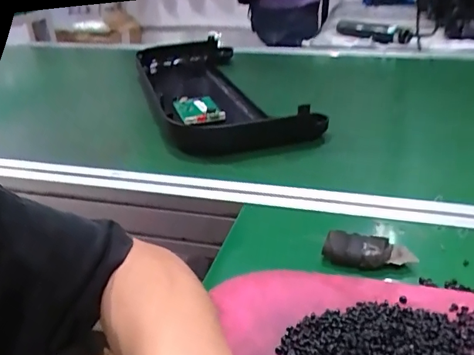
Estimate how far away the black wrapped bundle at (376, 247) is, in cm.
39.2
